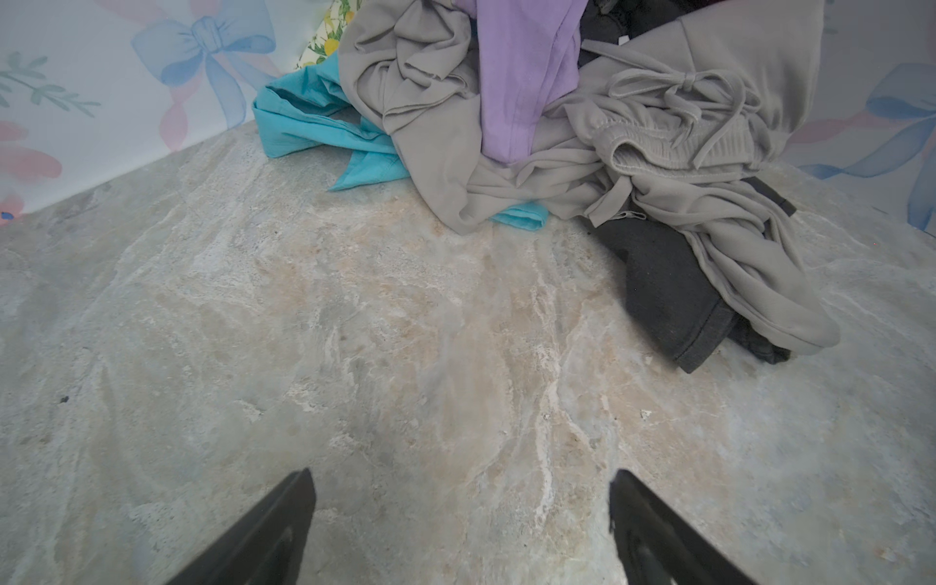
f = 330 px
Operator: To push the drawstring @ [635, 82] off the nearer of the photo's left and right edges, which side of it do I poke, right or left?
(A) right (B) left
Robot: B
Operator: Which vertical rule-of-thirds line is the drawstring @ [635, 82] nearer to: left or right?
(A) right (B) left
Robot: A
